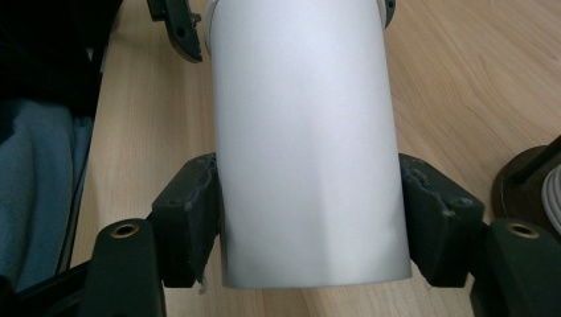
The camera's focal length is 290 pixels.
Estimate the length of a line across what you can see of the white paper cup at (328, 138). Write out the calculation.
Real size ~ 5.3 cm
Endpoints: (216, 147), (394, 133)
Size in the image = sqrt((394 - 216)**2 + (147 - 133)**2) = 179 px
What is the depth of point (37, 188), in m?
0.18
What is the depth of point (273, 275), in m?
0.07
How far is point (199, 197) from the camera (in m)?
0.07
